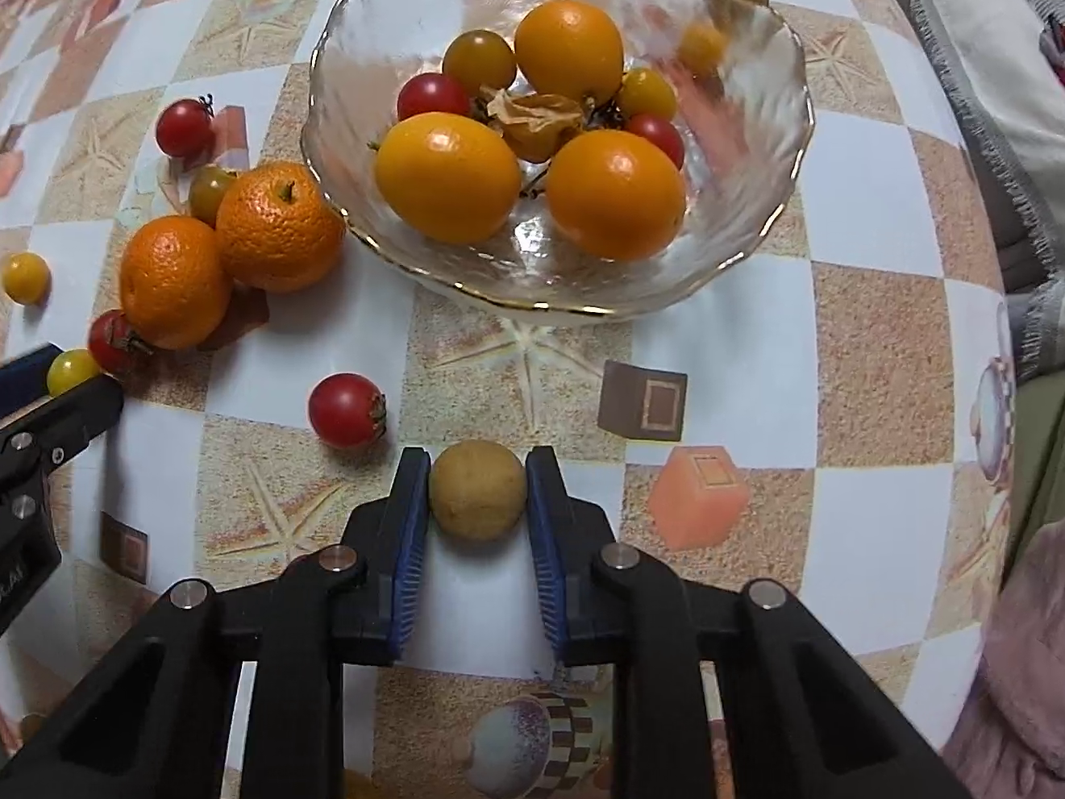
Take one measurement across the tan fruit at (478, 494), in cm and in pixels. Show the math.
Actual size ~ 2.5 cm
Edges: (478, 439), (478, 543)
Size in the image = 543 - 439 = 104 px
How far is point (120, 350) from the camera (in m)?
0.125
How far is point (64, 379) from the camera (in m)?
0.122
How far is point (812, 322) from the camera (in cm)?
12.9
